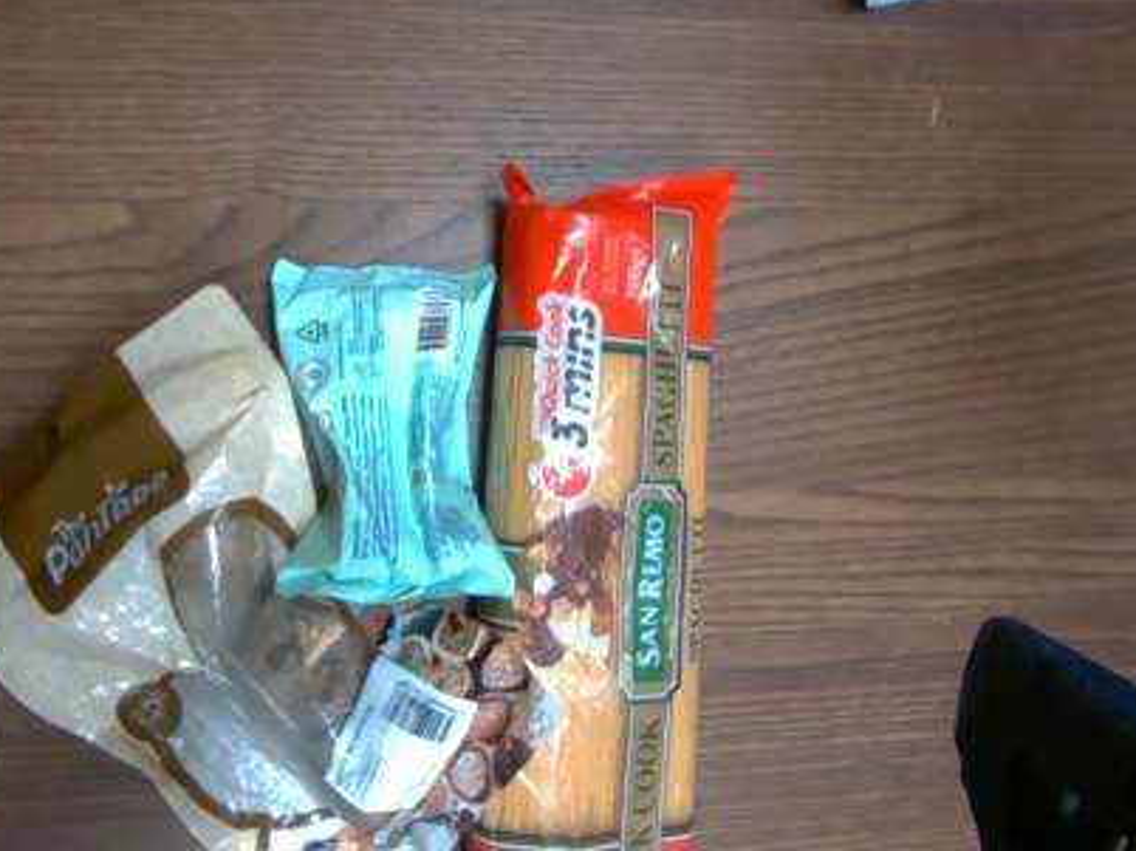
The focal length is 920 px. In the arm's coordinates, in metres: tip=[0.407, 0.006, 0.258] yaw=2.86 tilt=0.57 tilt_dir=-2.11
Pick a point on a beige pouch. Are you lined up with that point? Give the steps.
Beige pouch: at (91, 527)
Spot straight below the gripper: (353, 504)
Offset right in the picture ≈ -0.088 m
Offset up in the picture ≈ -0.008 m
Picture right, in the arm's axes = (cos(yaw), sin(yaw)) = (cos(2.86), sin(2.86)) = (-0.961, 0.278)
Picture up, in the arm's axes = (-sin(yaw), cos(yaw)) = (-0.278, -0.961)
Move = offset right × picture right + offset up × picture up = -0.088 × (-0.961, 0.278) + (-0.008) × (-0.278, -0.961) = (0.087, -0.017) m
Goal = tip + move = (0.407, 0.006) + (0.087, -0.017) = (0.494, -0.011) m
Distance to move = √(0.087² + (-0.017)²) = 0.089 m
Lined up (within 0.02 m)? 0.089 ≥ 0.02, so no
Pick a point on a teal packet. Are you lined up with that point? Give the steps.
Teal packet: at (377, 425)
Spot straight below the gripper: (353, 504)
Offset right in the picture ≈ 0.009 m
Offset up in the picture ≈ 0.028 m
Picture right, in the arm's axes = (cos(yaw), sin(yaw)) = (cos(2.86), sin(2.86)) = (-0.961, 0.278)
Picture up, in the arm's axes = (-sin(yaw), cos(yaw)) = (-0.278, -0.961)
Move = offset right × picture right + offset up × picture up = 0.009 × (-0.961, 0.278) + 0.028 × (-0.278, -0.961) = (-0.016, -0.024) m
Goal = tip + move = (0.407, 0.006) + (-0.016, -0.024) = (0.391, -0.018) m
Distance to move = √((-0.016)² + (-0.024)²) = 0.029 m
Lined up (within 0.02 m)? 0.029 ≥ 0.02, so no
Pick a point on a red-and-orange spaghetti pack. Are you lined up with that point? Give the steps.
Red-and-orange spaghetti pack: at (614, 513)
Spot straight below the gripper: (353, 504)
Offset right in the picture ≈ 0.095 m
Offset up in the picture ≈ -0.004 m
Picture right, in the arm's axes = (cos(yaw), sin(yaw)) = (cos(2.86), sin(2.86)) = (-0.961, 0.278)
Picture up, in the arm's axes = (-sin(yaw), cos(yaw)) = (-0.278, -0.961)
Move = offset right × picture right + offset up × picture up = 0.095 × (-0.961, 0.278) + (-0.004) × (-0.278, -0.961) = (-0.090, 0.030) m
Goal = tip + move = (0.407, 0.006) + (-0.090, 0.030) = (0.317, 0.036) m
Distance to move = √((-0.090)² + 0.030²) = 0.095 m
Lined up (within 0.02 m)? 0.095 ≥ 0.02, so no
